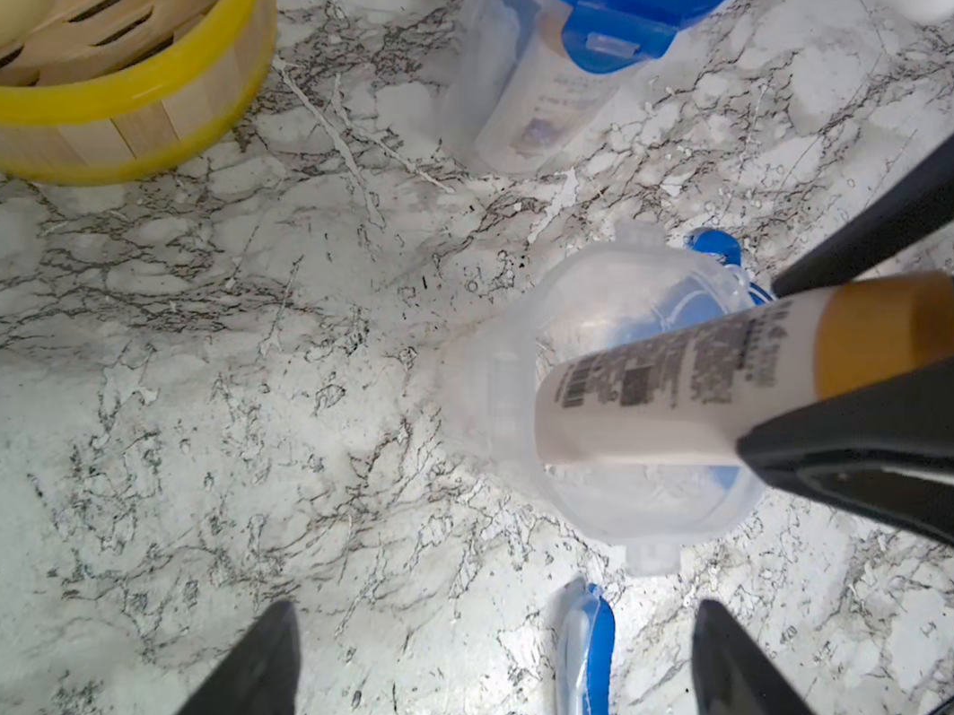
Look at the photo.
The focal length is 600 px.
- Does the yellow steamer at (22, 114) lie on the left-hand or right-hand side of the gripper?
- My answer: left.
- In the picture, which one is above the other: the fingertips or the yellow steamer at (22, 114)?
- The yellow steamer at (22, 114) appears above the fingertips in the picture.
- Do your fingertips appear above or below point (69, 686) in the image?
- The fingertips appear above point (69, 686) in the image.
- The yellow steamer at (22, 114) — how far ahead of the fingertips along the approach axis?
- Approximately 14.1 cm.
